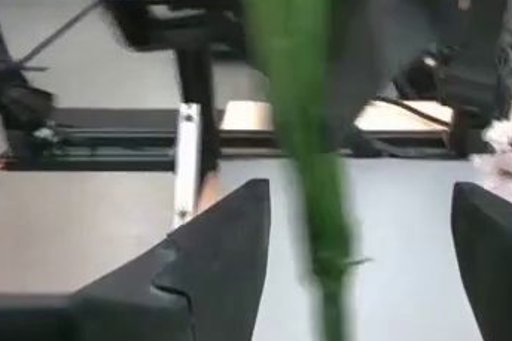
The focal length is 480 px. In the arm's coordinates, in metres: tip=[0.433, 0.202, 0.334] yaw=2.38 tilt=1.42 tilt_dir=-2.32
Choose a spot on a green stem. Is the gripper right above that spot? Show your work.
Green stem: pixel (310, 142)
Where the gripper would land: (366, 195)
Error right in the picture ≈ -0.011 m
Error up in the picture ≈ -0.010 m (measured in the arm's xy plane; from this camera angle, the point appears above the landing spot)
Picture right, in the arm's axes = (cos(yaw), sin(yaw)) = (cos(2.38), sin(2.38)) = (-0.724, 0.690)
Picture up, in the arm's axes = (-sin(yaw), cos(yaw)) = (-0.690, -0.724)
Move = error right × picture right + error up × picture up = -0.011 × (-0.724, 0.690) + (-0.010) × (-0.690, -0.724) = (0.015, 0.000) m
Target = tip + move = (0.433, 0.202) + (0.015, 0.000) = (0.448, 0.202) m
Distance to move = √(0.015² + 0.000²) = 0.015 m
Lined up (within 0.02 m)? 0.015 < 0.02, so yes
